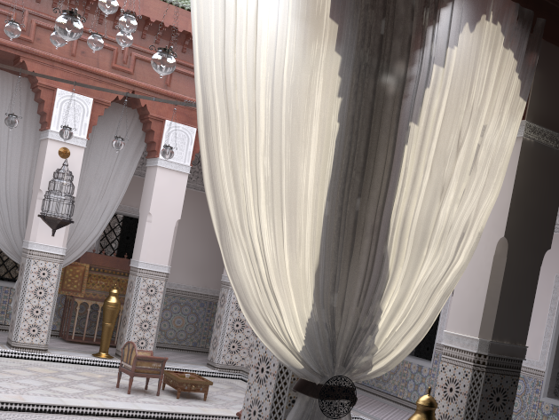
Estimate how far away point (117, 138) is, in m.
4.77
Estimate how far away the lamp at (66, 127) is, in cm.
477.5
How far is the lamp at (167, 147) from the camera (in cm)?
479.5
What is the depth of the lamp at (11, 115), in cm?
468.9
